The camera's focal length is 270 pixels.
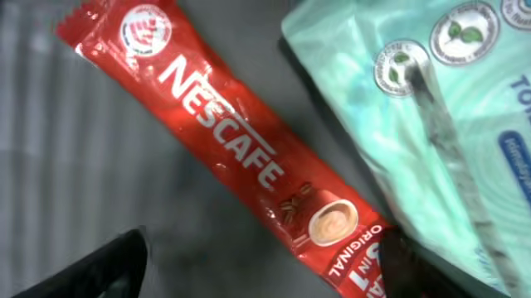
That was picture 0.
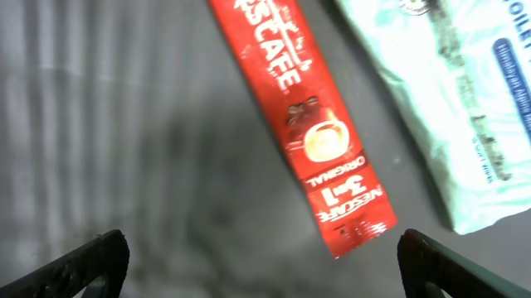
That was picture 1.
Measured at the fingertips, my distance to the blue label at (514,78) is 0.10 m.
